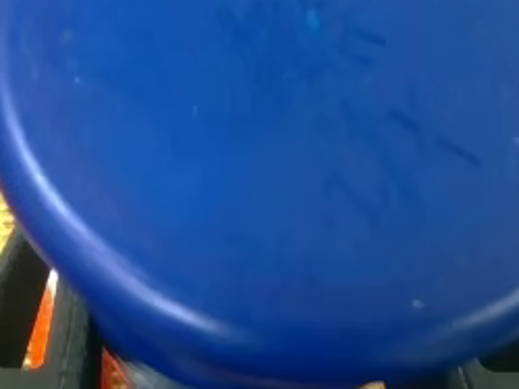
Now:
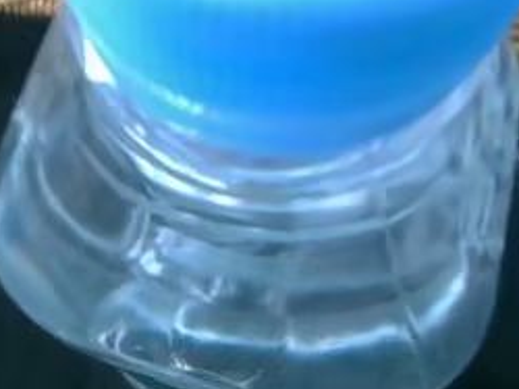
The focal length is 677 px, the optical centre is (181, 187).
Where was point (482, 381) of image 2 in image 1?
out of view
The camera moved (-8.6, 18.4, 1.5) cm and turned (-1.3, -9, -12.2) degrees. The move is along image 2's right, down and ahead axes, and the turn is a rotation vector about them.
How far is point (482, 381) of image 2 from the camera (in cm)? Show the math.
Match in image 1: out of view, so can't triangulate
Depth ≈ 18.2 cm
